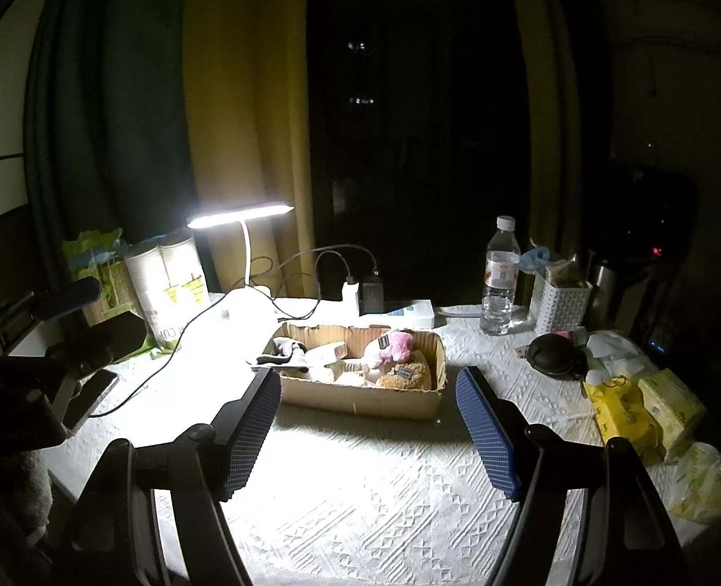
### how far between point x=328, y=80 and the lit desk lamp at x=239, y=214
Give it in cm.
50.4 cm

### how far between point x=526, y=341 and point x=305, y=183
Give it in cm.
59.6 cm

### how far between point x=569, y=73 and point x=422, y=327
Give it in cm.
100.4 cm

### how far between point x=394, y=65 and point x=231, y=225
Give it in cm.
60.6 cm

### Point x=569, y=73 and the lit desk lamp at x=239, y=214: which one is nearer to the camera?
The lit desk lamp at x=239, y=214

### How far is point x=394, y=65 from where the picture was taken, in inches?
26.0 in

